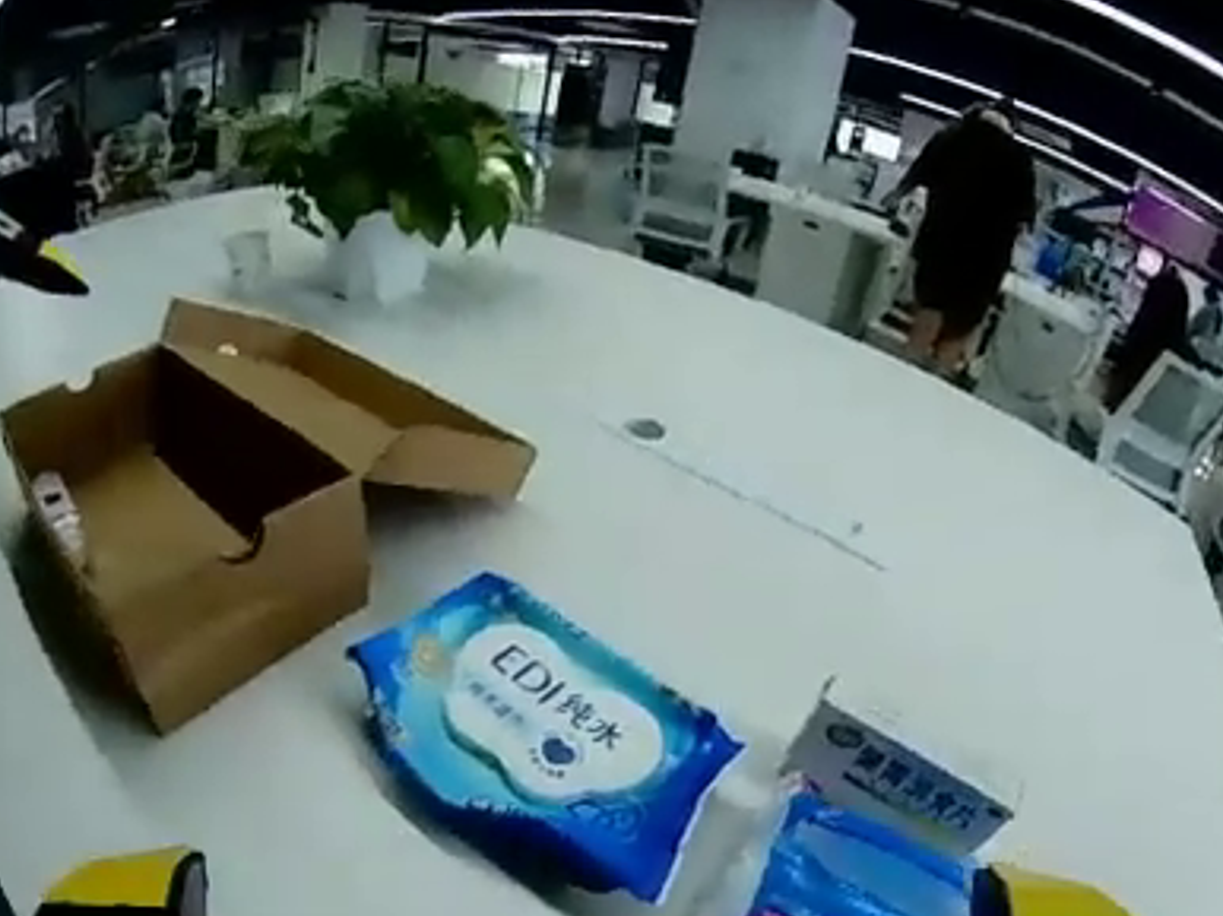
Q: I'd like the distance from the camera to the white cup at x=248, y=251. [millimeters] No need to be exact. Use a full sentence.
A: Along the camera's viewing axis, the white cup at x=248, y=251 is 765 mm out.
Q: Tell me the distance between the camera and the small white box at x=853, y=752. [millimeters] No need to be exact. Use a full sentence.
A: The range from the camera to the small white box at x=853, y=752 is 297 mm.
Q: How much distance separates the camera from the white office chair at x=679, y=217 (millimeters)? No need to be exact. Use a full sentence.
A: The white office chair at x=679, y=217 is at a depth of 3106 mm.
